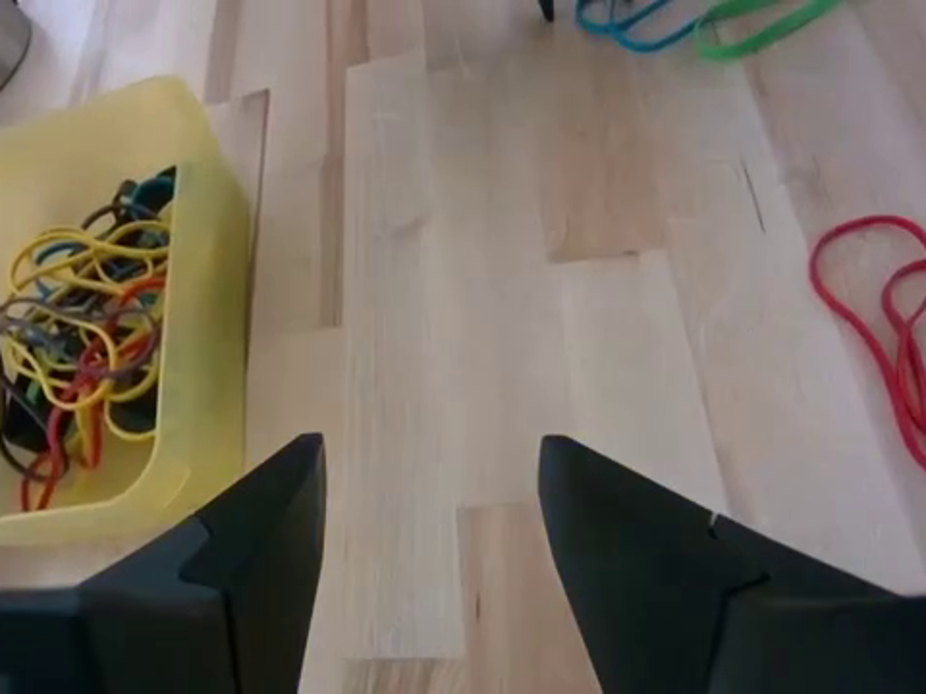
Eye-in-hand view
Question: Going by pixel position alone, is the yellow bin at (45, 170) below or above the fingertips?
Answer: In the picture, the yellow bin at (45, 170) is above the fingertips.

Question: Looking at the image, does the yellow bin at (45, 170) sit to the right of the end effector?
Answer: no

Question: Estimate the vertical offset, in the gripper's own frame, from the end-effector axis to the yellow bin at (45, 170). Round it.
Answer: Move 4 cm up.

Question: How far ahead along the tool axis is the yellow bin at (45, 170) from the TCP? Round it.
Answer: Around 22 cm to go.

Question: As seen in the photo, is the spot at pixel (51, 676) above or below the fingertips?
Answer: The spot at pixel (51, 676) appears below the fingertips in the photo.

